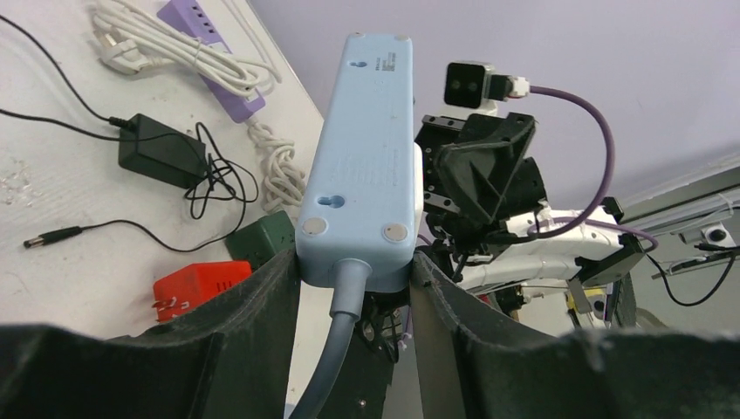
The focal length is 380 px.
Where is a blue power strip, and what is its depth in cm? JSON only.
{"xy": [355, 222], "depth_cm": 12.7}
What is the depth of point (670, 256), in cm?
75.0
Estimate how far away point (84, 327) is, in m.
0.271
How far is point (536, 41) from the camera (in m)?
0.684
